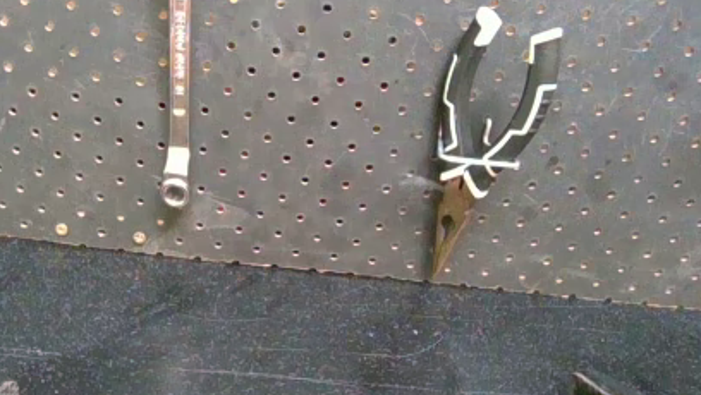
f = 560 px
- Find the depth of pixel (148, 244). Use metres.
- I'd say 0.364 metres.
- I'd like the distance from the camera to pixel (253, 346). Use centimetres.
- The depth is 31.1 centimetres.
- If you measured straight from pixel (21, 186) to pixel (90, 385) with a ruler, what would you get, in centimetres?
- Around 15.0 centimetres, point to point.
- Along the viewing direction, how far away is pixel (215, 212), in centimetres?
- Close to 35.8 centimetres.
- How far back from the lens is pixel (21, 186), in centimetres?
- Roughly 33.8 centimetres.
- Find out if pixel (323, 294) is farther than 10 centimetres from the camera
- Yes.
